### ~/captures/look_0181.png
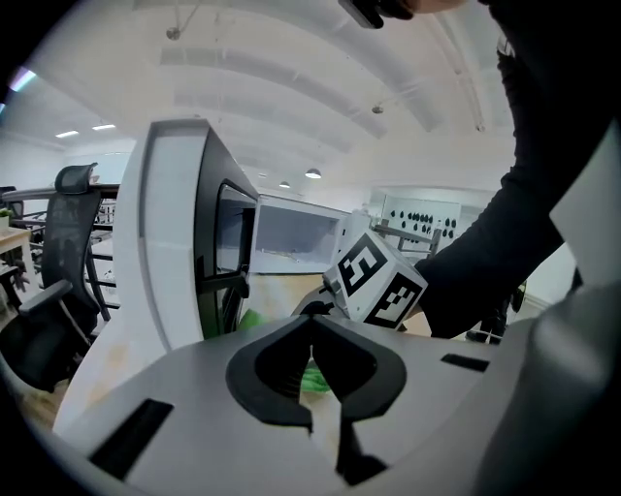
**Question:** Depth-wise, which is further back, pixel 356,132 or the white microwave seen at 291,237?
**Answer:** pixel 356,132

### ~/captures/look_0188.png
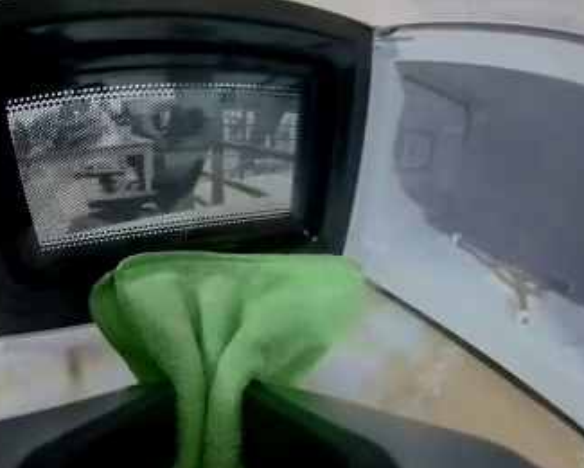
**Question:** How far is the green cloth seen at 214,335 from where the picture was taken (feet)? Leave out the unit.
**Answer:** 0.3

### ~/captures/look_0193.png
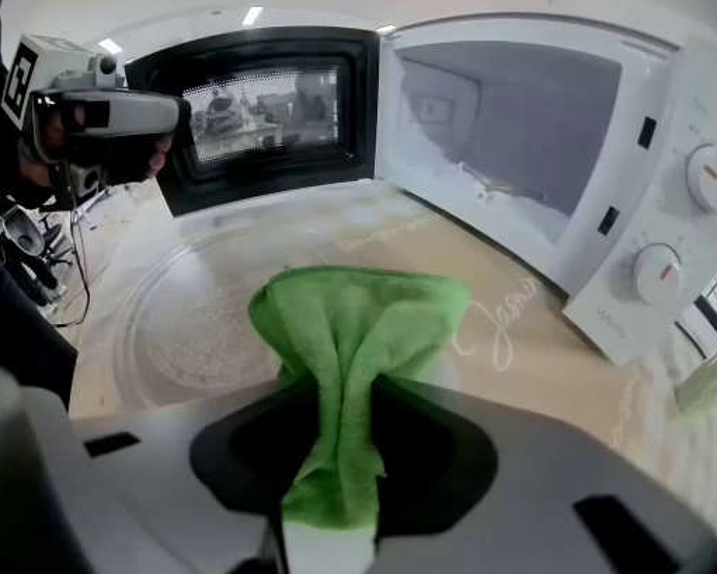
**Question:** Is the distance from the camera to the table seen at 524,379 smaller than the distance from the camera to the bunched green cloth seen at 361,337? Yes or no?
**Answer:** no

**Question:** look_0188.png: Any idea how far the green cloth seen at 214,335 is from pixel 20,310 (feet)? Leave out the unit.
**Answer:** 0.6

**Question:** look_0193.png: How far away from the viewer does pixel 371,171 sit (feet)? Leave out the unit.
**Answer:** 1.1

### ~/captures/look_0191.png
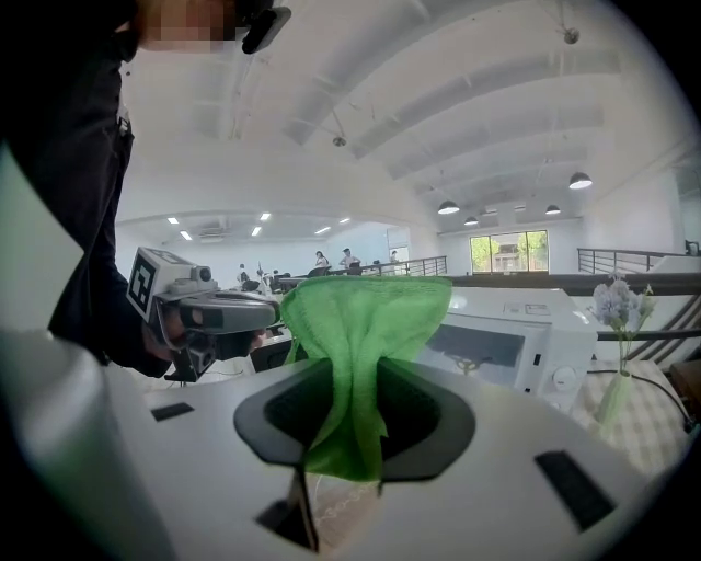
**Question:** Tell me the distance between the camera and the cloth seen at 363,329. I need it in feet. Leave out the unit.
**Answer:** 0.3

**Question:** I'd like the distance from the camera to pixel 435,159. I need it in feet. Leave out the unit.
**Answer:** 10.1

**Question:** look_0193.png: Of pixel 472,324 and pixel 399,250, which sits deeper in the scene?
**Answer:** pixel 399,250

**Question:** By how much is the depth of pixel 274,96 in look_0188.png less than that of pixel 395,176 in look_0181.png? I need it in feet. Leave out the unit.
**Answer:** 9.5

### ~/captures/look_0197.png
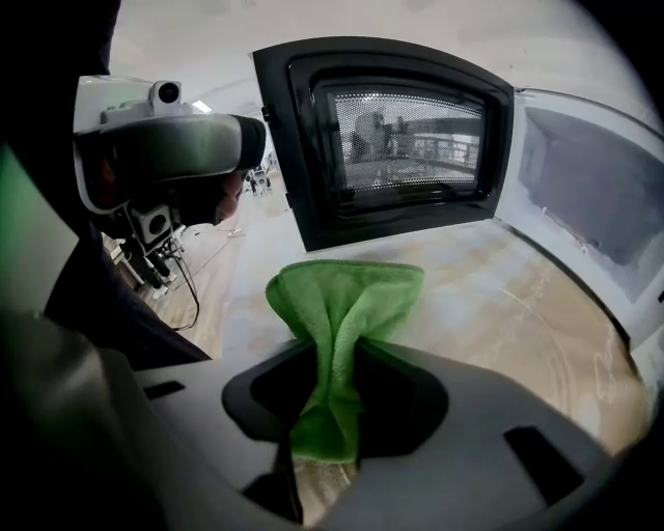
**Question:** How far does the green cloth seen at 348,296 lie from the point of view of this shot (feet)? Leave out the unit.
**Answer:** 0.4

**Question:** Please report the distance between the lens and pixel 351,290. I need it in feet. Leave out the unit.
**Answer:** 0.4

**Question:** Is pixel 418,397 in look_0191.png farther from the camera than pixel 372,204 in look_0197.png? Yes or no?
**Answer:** no

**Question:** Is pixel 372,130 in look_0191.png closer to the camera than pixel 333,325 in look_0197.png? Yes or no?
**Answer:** no

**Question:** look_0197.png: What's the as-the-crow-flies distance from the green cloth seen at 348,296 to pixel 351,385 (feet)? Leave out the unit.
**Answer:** 0.2

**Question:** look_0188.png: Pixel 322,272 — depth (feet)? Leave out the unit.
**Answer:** 0.4

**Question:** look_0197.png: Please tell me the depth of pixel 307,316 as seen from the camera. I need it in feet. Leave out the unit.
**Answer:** 0.3

